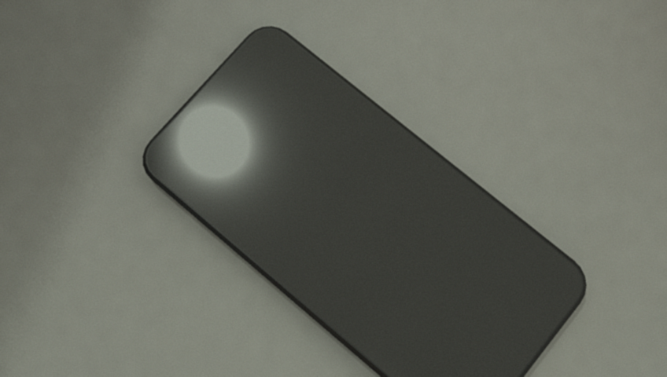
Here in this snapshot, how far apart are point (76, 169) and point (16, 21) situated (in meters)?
0.061

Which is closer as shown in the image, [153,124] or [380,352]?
[380,352]

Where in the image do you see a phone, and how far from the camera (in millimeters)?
(361,218), 249 millimeters

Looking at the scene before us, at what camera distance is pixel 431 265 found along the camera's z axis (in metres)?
0.245

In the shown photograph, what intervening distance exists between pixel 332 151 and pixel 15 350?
0.125m

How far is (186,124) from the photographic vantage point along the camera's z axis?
0.256 m

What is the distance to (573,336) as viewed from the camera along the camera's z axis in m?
0.249

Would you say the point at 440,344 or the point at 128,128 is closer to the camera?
the point at 440,344

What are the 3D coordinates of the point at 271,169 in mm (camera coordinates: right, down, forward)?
(-21, -7, 252)

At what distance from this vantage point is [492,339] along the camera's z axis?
0.789 ft

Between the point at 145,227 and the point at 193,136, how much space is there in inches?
1.40

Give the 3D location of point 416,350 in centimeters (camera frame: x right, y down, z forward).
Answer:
(2.7, 5.2, 24.0)

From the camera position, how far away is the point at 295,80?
0.259m

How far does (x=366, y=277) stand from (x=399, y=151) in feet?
0.146

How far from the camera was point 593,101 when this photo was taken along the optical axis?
266 millimetres

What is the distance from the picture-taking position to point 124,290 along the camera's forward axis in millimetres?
252

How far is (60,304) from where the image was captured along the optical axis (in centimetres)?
25.1
